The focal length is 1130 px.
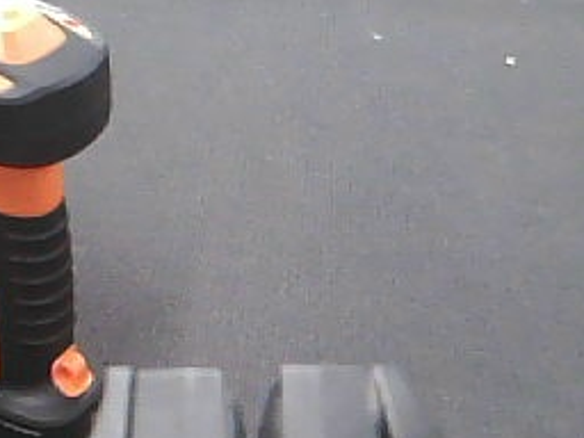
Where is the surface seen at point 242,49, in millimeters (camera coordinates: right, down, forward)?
(-33, -117, 761)

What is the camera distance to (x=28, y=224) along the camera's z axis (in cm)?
38.0

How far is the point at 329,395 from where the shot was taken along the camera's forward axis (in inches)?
4.26

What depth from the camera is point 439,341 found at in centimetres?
49.6

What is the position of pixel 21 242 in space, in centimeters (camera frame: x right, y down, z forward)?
(-9.2, 0.8, 38.3)

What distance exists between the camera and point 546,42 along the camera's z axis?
78.3 centimetres

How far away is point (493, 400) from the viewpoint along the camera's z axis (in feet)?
1.526

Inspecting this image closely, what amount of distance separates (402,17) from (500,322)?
0.365 m

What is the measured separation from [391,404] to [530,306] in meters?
0.427

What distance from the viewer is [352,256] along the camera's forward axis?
1.806 feet

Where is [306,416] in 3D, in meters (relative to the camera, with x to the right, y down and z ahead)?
(0.001, 0.018, 0.105)

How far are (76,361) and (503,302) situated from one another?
205mm

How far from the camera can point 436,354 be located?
19.24 inches

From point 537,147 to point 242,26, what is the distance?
0.246 m

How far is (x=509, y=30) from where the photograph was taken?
801 millimetres

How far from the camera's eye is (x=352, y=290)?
527mm

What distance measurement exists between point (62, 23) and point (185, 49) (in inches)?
15.28

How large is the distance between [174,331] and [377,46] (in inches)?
13.50
